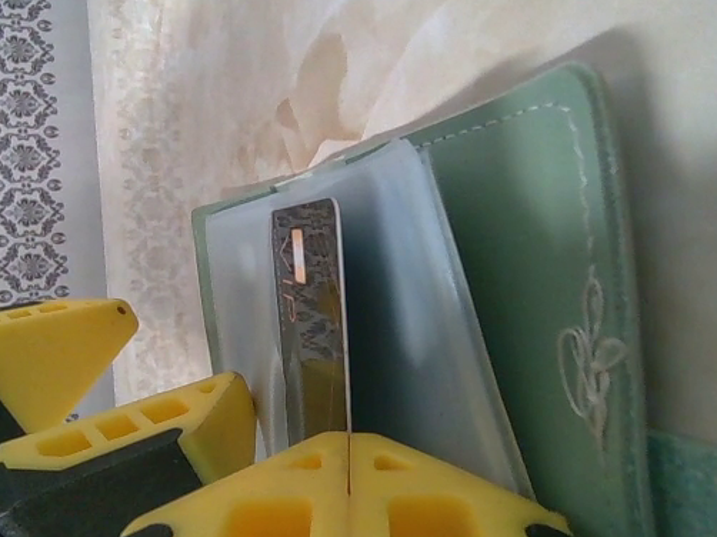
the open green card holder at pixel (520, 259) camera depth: 7.6 cm
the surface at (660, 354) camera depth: 6.3 cm
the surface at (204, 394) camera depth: 14.4 cm
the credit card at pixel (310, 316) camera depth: 11.0 cm
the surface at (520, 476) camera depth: 7.8 cm
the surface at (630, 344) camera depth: 6.2 cm
